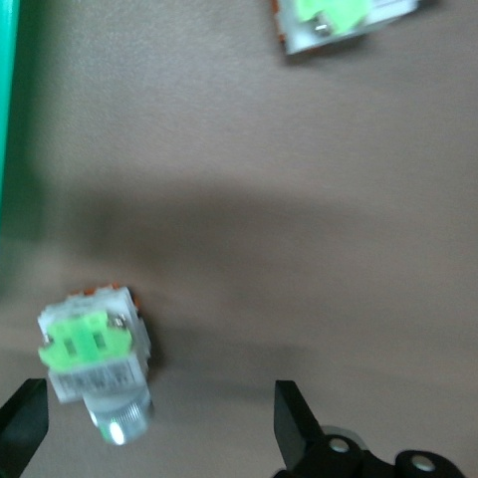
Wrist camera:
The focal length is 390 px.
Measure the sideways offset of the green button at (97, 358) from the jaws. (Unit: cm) 2.5 to the left
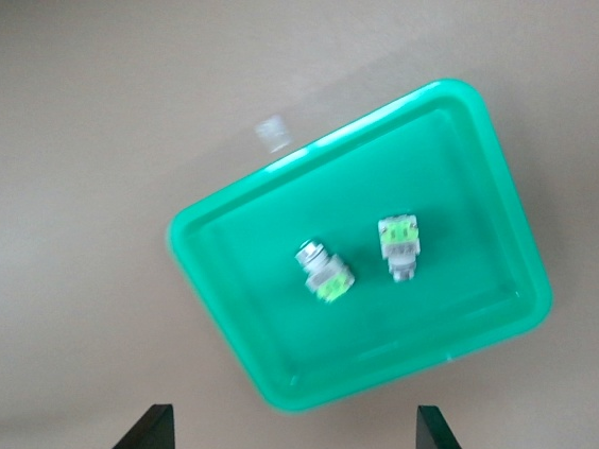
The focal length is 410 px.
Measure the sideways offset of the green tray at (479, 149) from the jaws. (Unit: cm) 15.0 to the right
